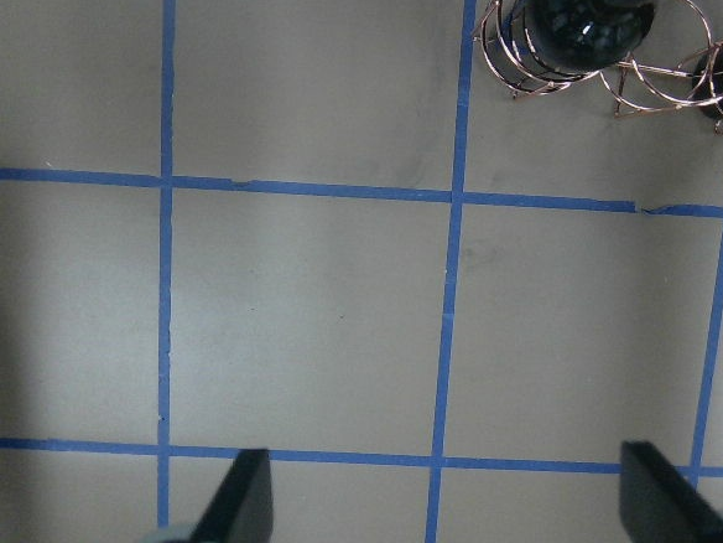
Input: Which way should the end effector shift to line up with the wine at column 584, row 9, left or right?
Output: Confirmed: right.
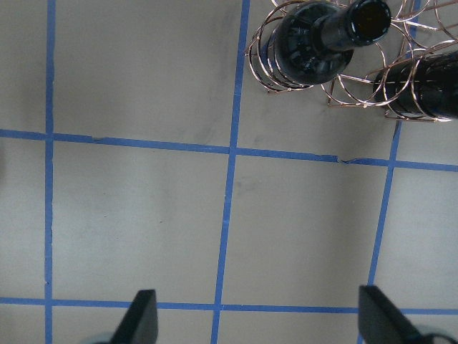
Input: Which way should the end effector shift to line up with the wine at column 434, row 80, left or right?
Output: Confirmed: right.
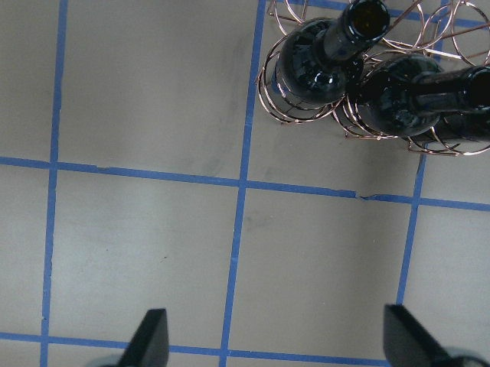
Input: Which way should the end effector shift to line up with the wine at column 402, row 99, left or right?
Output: Confirmed: right.
